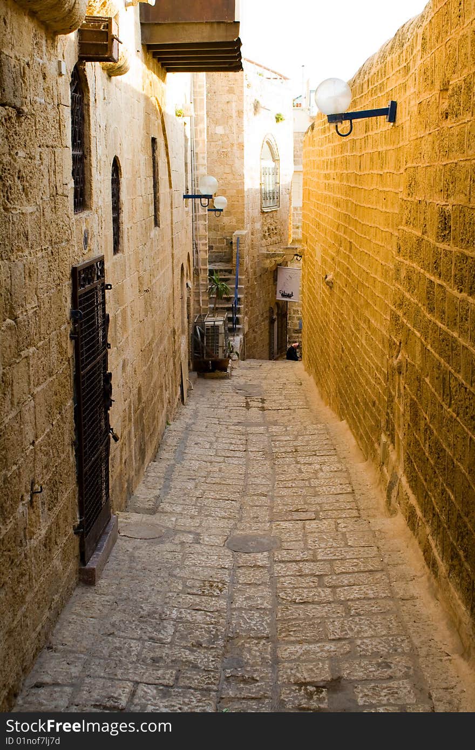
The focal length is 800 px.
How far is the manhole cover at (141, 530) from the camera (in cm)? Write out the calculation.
Edges: (119, 528), (164, 534)
True span ≈ 35.6 cm
Span in pixels = √((164 − 119)² + (534 − 528)²) = 45 px
Distance from the camera = focal length × true span ÷ span in pixels = 800 × 35.6 ÷ 45 = 632.9 cm
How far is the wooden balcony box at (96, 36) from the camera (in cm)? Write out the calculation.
Edges: (99, 16), (99, 63)
True span ≈ 29.4 cm
Span in pixels = 63 − 16 = 47 px
Distance from the camera = focal length × true span ÷ span in pixels = 800 × 29.4 ÷ 47 = 500.4 cm
